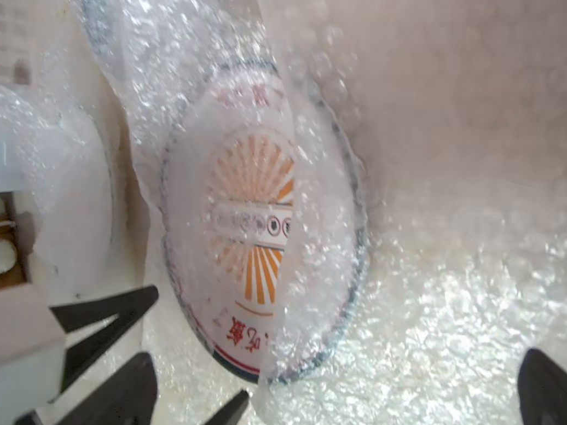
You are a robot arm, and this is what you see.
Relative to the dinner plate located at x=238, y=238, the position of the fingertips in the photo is lower.
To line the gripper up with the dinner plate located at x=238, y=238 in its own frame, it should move 6 cm to the left and 6 cm down.
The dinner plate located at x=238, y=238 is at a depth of 25 cm.
